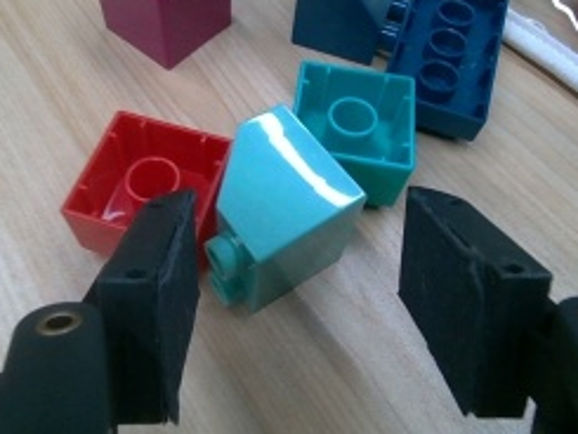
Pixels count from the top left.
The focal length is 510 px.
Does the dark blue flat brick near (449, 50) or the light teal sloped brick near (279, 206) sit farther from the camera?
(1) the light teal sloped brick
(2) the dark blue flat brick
(2) the dark blue flat brick
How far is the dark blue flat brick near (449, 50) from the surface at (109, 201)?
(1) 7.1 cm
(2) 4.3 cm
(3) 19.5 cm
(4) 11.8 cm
(4) 11.8 cm
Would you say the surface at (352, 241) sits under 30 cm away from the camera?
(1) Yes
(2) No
(1) Yes
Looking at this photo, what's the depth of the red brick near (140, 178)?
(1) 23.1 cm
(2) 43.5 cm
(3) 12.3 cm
(3) 12.3 cm
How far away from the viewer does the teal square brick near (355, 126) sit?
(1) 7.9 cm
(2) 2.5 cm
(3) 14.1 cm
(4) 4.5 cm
(3) 14.1 cm
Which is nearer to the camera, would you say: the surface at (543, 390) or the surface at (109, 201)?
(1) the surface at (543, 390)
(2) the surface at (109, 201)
(1) the surface at (543, 390)
